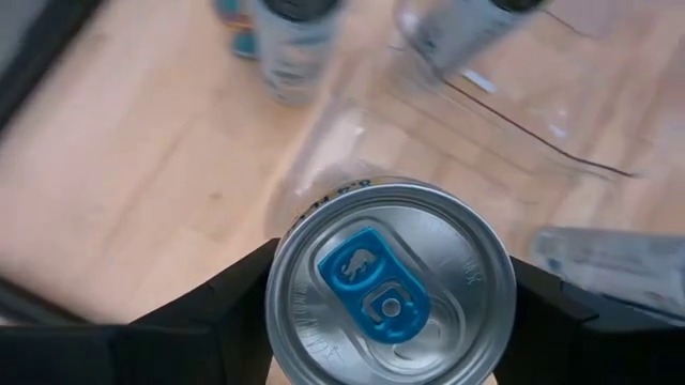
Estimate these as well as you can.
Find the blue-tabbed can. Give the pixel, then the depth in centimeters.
(x=390, y=283), 8 centimetres
